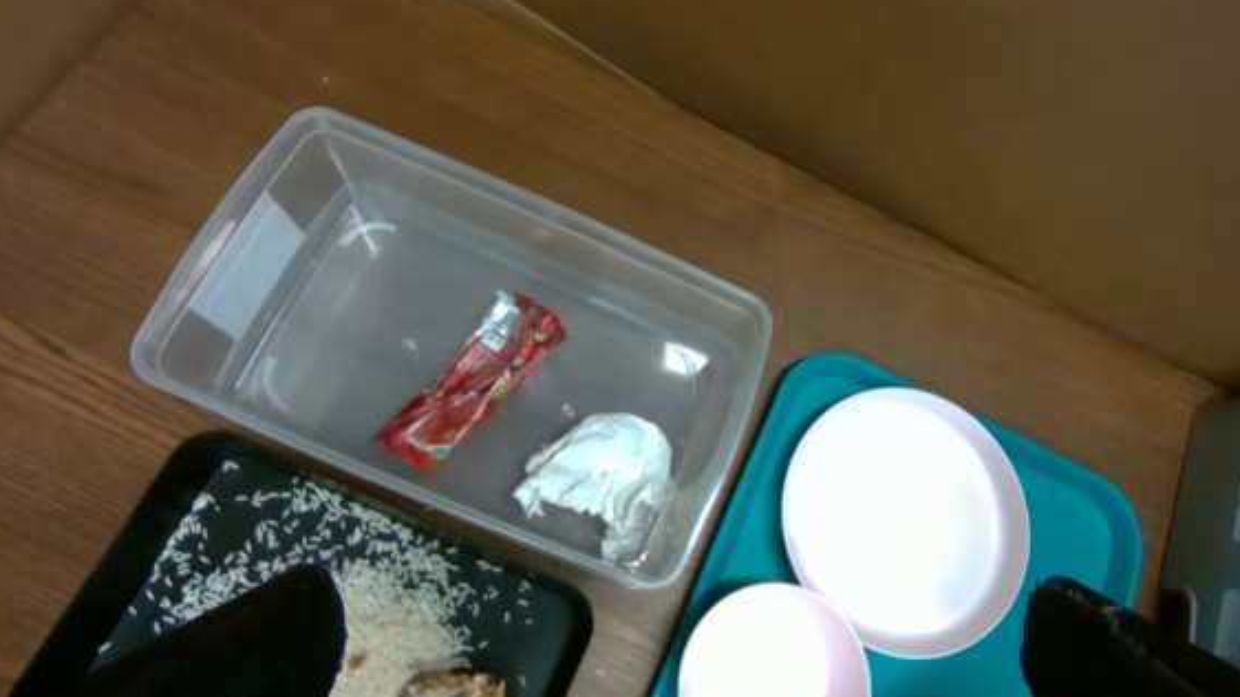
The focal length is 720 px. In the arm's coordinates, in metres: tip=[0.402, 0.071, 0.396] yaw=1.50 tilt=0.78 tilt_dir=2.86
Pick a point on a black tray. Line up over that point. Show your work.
Black tray: at (530, 623)
Spot straight below the gripper: (557, 582)
Gap right in the picture ≈ -0.015 m
Gap up in the picture ≈ -0.025 m
Picture right, in the arm's axes = (cos(yaw), sin(yaw)) = (cos(1.50), sin(1.50)) = (0.071, 0.997)
Picture up, in the arm's axes = (-sin(yaw), cos(yaw)) = (-0.997, 0.071)
Move = gap right × picture right + gap up × picture up = -0.015 × (0.071, 0.997) + (-0.025) × (-0.997, 0.071) = (0.024, -0.017) m
Target = tip + move = (0.402, 0.071) + (0.024, -0.017) = (0.426, 0.054) m
Distance to move = √(0.024² + (-0.017)²) = 0.029 m
Lined up already (within 0.02 m)? 0.029 ≥ 0.02, so no
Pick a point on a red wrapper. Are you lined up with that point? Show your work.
Red wrapper: at (519, 331)
Spot straight below the gripper: (557, 582)
Gap right in the picture ≈ -0.036 m
Gap up in the picture ≈ 0.161 m
Picture right, in the arm's axes = (cos(yaw), sin(yaw)) = (cos(1.50), sin(1.50)) = (0.071, 0.997)
Picture up, in the arm's axes = (-sin(yaw), cos(yaw)) = (-0.997, 0.071)
Move = gap right × picture right + gap up × picture up = -0.036 × (0.071, 0.997) + 0.161 × (-0.997, 0.071) = (-0.163, -0.024) m
Target = tip + move = (0.402, 0.071) + (-0.163, -0.024) = (0.239, 0.047) m
Distance to move = √((-0.163)² + (-0.024)²) = 0.165 m
Lined up (within 0.02 m)? 0.165 ≥ 0.02, so no
